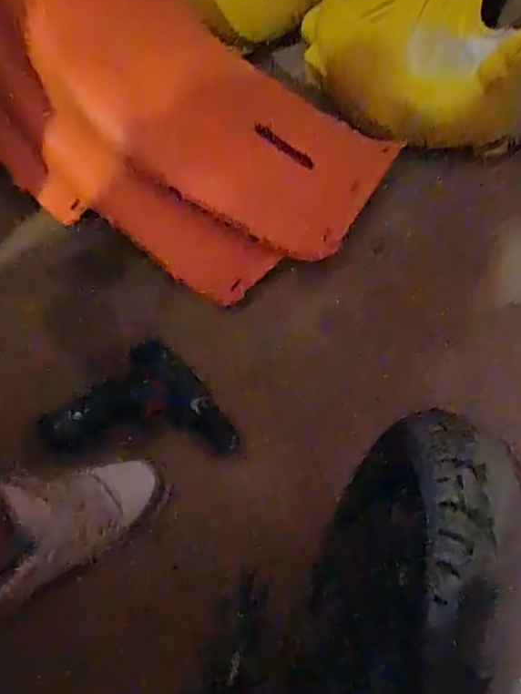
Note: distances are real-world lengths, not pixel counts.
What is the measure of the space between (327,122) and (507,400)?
47.3 centimetres

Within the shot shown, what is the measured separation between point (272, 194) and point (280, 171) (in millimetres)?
33

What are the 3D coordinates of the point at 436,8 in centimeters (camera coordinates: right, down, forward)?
(26.3, -50.4, 89.2)

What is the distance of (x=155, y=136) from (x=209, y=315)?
0.812ft

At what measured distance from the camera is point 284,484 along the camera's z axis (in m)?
0.826

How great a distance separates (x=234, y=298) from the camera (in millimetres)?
787

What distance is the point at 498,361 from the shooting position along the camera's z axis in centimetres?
85.3

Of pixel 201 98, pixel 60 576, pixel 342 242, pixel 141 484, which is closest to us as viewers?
pixel 60 576

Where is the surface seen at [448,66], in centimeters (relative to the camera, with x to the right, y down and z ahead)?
(27.7, -41.0, 87.2)

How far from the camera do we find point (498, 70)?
0.845m

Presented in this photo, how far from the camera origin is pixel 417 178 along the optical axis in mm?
885

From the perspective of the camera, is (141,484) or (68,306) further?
(68,306)

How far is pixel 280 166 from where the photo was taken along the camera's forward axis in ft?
2.672

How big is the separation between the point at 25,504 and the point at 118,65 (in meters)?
0.450

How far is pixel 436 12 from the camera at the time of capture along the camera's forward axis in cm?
89.7

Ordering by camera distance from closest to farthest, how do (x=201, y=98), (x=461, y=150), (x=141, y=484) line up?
(x=141, y=484) → (x=201, y=98) → (x=461, y=150)

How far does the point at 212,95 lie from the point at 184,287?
24.3cm

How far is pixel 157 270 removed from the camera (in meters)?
0.786

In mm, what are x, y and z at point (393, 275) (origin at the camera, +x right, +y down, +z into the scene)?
(202, -106, 872)

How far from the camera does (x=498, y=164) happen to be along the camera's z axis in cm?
92.8

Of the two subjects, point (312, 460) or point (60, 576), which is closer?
point (60, 576)

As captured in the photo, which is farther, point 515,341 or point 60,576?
point 515,341

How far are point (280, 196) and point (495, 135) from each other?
358 mm
